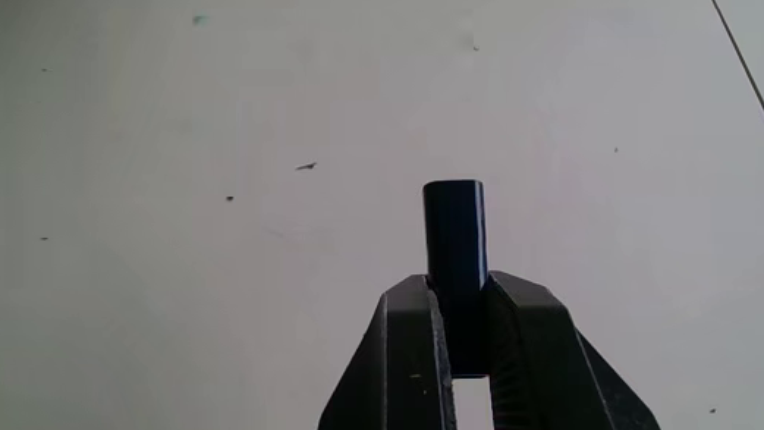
what length is the cap
[mm] Roughly is fine. Leave out the unit. 32
What's the distance to the cap from the camera position in mm? Roughly is fine. Leave out the unit. 95
